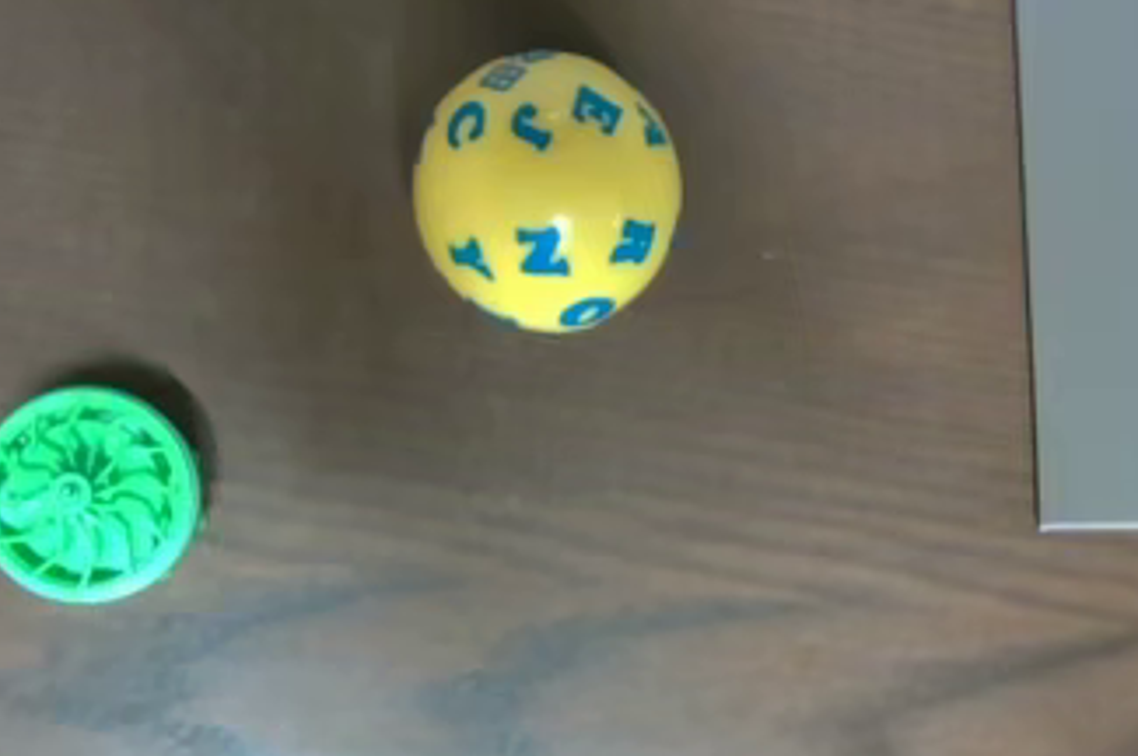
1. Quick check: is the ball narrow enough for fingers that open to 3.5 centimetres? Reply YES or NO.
NO
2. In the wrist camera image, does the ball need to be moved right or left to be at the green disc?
left
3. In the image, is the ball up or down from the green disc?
up
